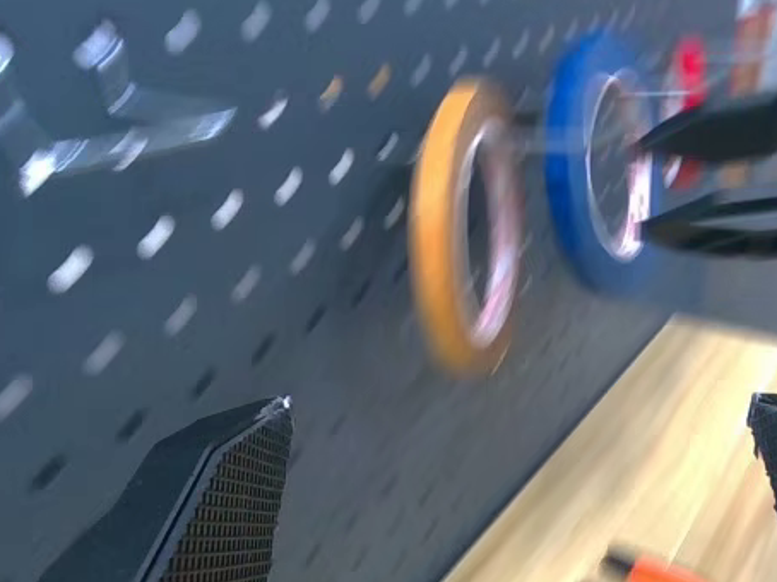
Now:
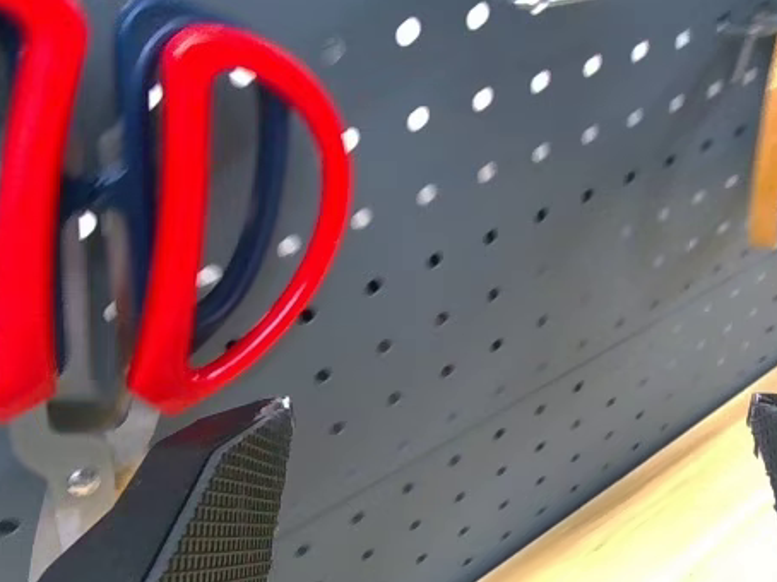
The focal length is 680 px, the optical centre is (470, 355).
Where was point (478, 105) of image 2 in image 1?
[61, 282]
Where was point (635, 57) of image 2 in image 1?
[284, 192]
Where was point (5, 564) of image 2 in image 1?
out of view
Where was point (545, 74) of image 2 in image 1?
[155, 228]
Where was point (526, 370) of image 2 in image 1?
hidden
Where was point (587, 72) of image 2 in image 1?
[220, 218]
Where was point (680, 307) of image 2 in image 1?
[416, 440]
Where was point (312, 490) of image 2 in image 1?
out of view
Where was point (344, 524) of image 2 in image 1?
out of view
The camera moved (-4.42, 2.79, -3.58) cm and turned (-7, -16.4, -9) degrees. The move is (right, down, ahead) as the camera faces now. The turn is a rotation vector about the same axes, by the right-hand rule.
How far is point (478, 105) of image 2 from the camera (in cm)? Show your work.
Match in image 1: (61, 282)
Lens distortion: small
Without the rotation = (61, 282) rotated by (7, 16.4, 9) degrees = (306, 166)
Disparity in x = 306 − 478 = -172 px
Pixels from centre = 306 − 470 = -164 px
Depth = (focal length × move right − pixels from centre × move ahead) ÷ disparity = (680 × (-4.42) − (-164) × (-3.58)) ÷ (-172) = (-3005.6 − 587.12) ÷ (-172) = -3592.72 ÷ (-172) = 20.9 cm
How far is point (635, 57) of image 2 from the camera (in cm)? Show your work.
Match in image 1: (284, 192)
Lens distortion: small
Without the rotation = (284, 192) rotated by (7, 16.4, 9) degrees = (514, 95)
Disparity in x = 514 − 635 = -121 px
Pixels from centre = 514 − 470 = 44 px
Depth = (focal length × move right − pixels from centre × move ahead) ÷ disparity = (680 × (-4.42) − 44 × (-3.58)) ÷ (-121) = (-3005.6 − (-157.52)) ÷ (-121) = -2848.08 ÷ (-121) = 23.5 cm
